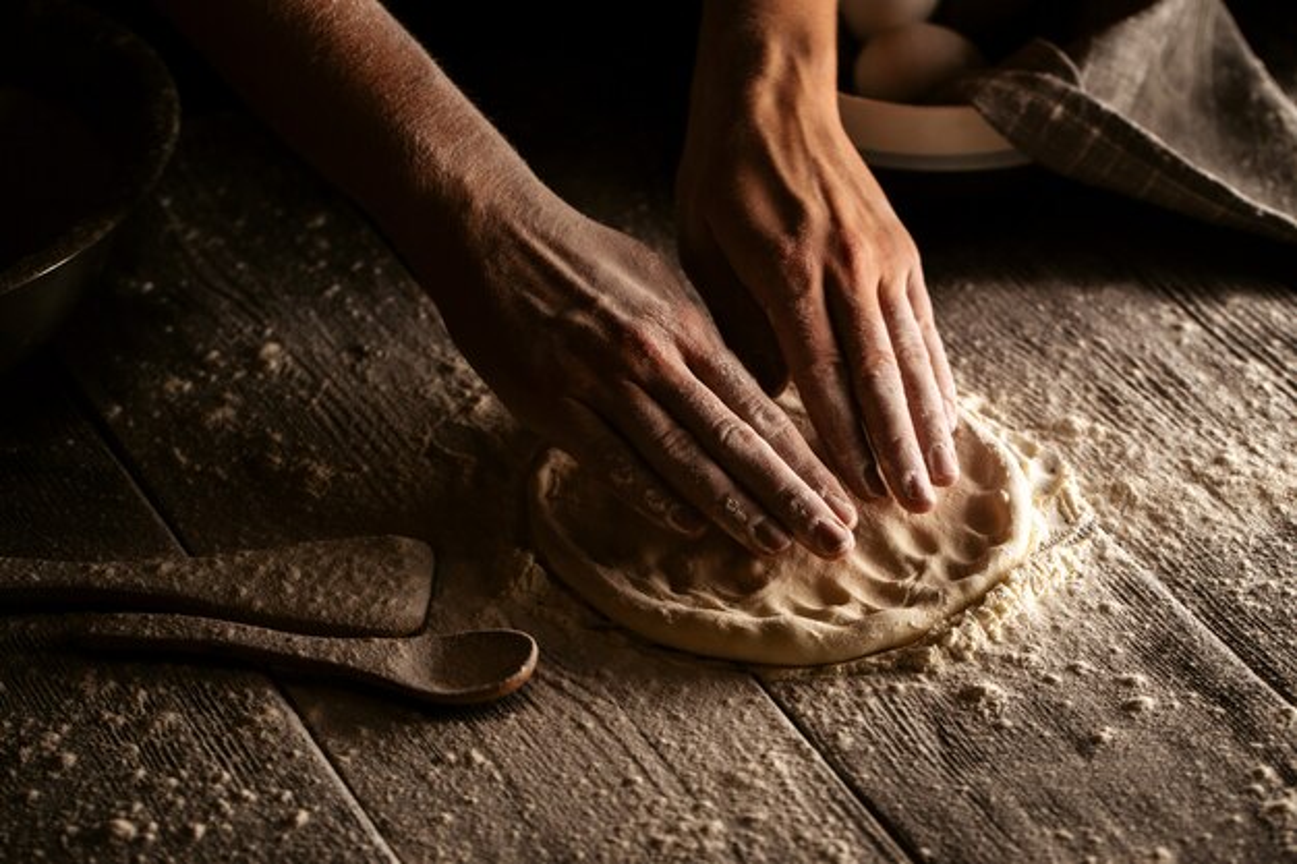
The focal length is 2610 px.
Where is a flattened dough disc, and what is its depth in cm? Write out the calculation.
Position in the image: (792, 583)
Endpoints: (556, 574), (1028, 550)
Apparent size = √((1028 - 556)² + (574 - 550)²) = 473 px
True size ≈ 20.7 cm
Depth = focal length · true size / apparent size = 2610 · 20.7 / 473 = 114.2 cm
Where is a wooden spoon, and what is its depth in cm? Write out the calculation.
Position in the image: (332, 655)
Endpoints: (59, 626), (531, 672)
Apparent size = √((531 - 59)² + (672 - 626)²) = 474 px
True size ≈ 20.3 cm
Depth = focal length · true size / apparent size = 2610 · 20.3 / 474 = 111.8 cm
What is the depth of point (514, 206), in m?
1.169
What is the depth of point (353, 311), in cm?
133.5
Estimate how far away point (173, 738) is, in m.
1.100
